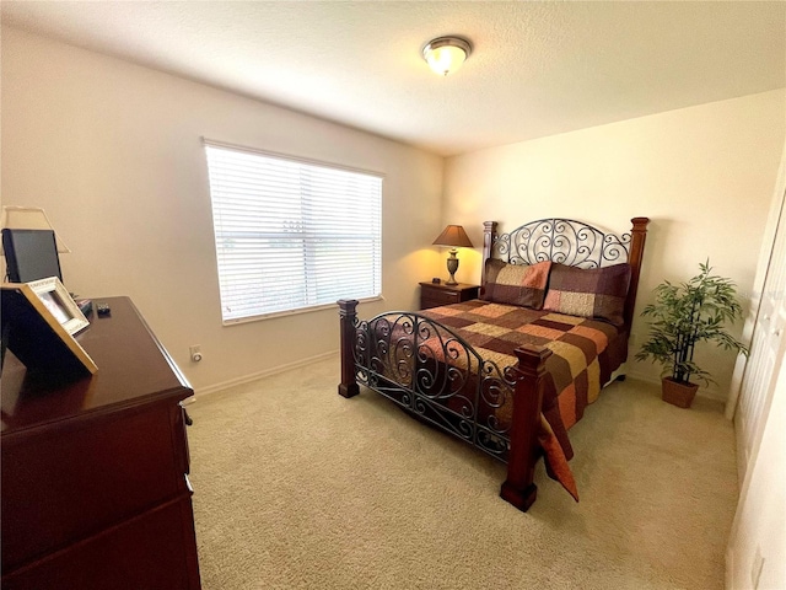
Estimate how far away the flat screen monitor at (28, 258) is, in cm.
134.2
